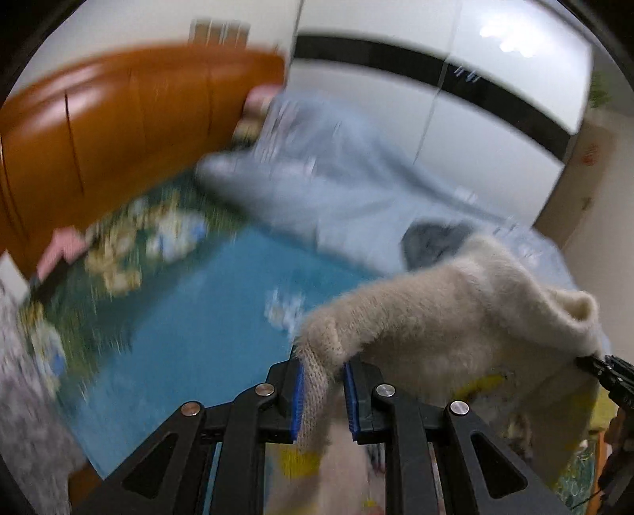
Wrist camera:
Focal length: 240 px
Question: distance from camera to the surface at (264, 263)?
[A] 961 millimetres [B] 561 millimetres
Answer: B

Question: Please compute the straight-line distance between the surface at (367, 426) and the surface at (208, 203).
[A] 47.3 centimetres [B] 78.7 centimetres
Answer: B

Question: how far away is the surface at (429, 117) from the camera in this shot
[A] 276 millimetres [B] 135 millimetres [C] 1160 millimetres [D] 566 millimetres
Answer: C

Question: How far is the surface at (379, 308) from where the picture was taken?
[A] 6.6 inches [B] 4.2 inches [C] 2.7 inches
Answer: B

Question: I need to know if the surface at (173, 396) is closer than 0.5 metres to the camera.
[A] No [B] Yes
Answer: B

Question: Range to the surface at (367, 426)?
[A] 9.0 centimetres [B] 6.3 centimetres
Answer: B

